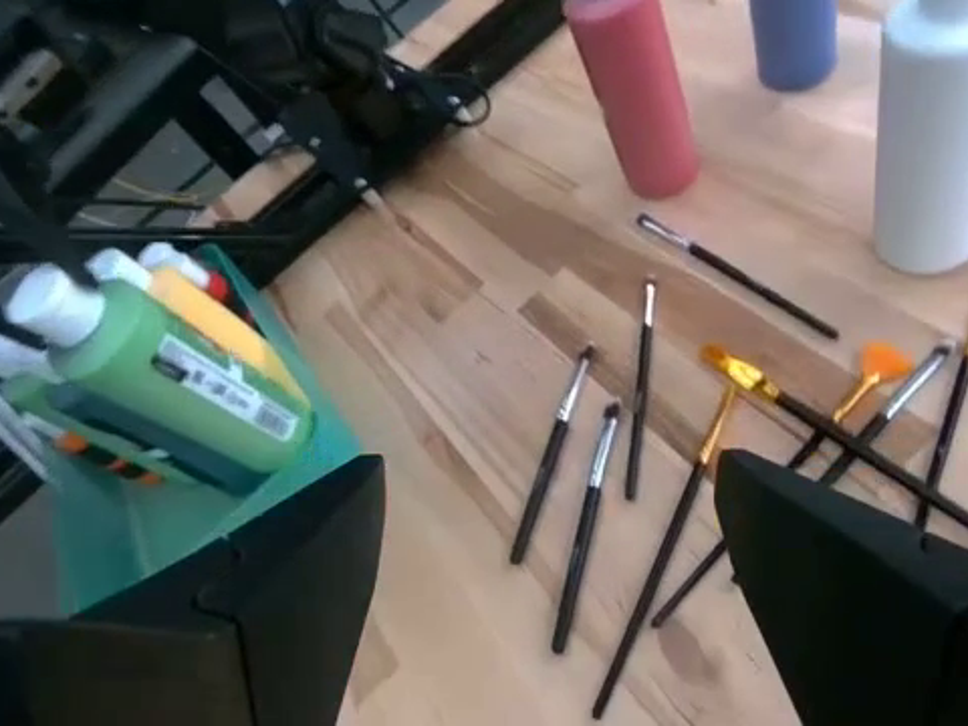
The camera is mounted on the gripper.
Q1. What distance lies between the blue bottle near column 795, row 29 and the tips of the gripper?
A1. Approximately 15.9in.

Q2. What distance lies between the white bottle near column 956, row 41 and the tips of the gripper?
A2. Approximately 9.3in.

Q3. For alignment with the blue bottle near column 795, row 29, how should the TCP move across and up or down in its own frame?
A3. Right by 6.7in / up by 4.2in.

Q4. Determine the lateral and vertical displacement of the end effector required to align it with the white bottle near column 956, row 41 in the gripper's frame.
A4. Right by 6.0in / up by 3.2in.

